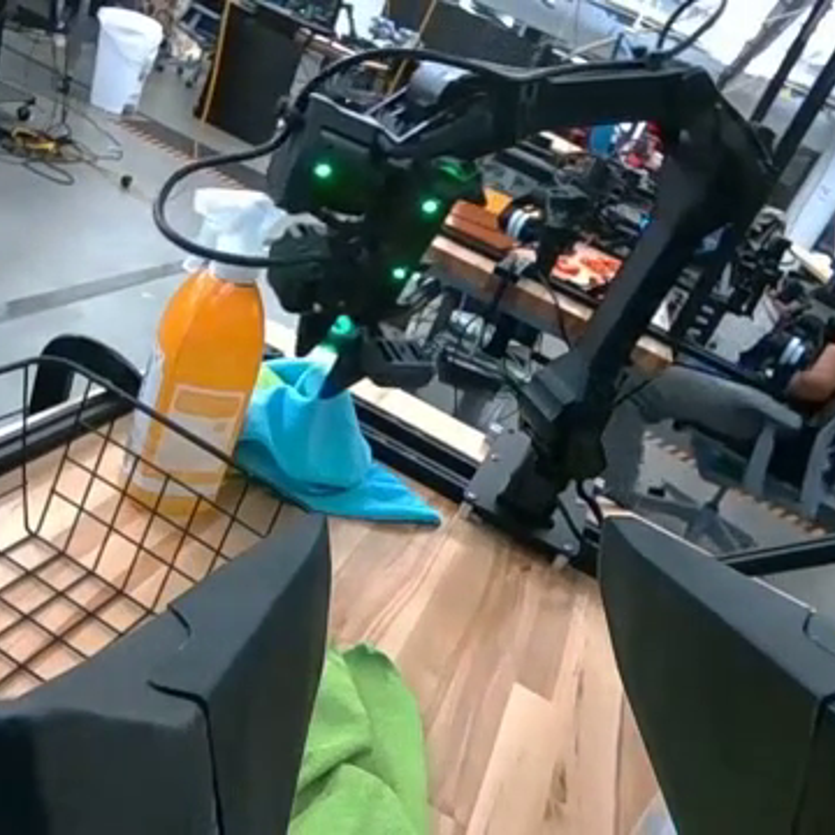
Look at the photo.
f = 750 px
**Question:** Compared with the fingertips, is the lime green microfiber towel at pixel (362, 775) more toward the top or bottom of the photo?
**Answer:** bottom

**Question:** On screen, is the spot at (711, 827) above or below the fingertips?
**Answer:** below

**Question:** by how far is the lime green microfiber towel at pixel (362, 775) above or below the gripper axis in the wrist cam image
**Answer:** down: 10.4 inches

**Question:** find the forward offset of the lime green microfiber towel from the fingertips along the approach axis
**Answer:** 8.8 inches

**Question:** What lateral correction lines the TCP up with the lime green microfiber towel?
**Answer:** left: 1.4 inches

